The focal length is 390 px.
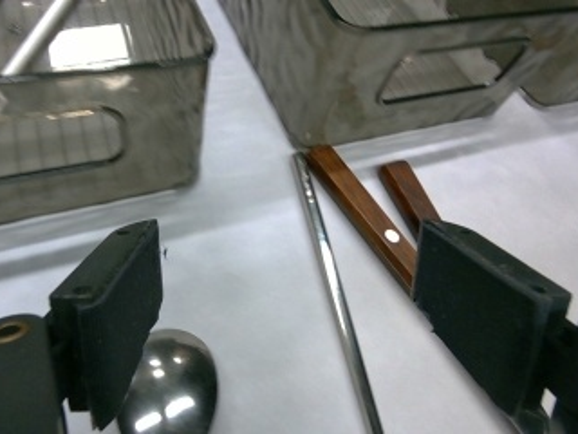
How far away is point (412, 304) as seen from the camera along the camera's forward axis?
18.5cm

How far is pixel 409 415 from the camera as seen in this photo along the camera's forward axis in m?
0.160

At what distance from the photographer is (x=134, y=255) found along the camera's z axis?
0.079 m

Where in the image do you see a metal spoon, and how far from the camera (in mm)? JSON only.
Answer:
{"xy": [170, 389], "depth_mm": 134}

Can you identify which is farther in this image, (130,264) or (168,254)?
(168,254)

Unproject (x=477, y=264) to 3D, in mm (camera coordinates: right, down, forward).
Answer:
(38, 10, 81)

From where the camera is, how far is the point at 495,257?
0.081 meters

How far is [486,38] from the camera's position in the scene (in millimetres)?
188

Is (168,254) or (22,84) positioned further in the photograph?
(168,254)

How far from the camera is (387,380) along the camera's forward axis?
0.165 meters

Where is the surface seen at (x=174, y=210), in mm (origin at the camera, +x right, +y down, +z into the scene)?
(-54, -3, 181)

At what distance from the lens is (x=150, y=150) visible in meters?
0.153

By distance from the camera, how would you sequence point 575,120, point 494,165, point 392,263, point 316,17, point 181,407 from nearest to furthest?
point 181,407, point 316,17, point 392,263, point 494,165, point 575,120

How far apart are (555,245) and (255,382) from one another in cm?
17.9

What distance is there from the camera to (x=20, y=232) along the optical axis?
0.158 meters

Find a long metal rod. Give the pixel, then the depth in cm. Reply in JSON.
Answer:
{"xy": [333, 290], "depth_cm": 17.9}

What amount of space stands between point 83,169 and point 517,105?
27.9 centimetres

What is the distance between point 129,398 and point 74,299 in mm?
83

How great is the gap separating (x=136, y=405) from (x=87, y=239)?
0.074 meters
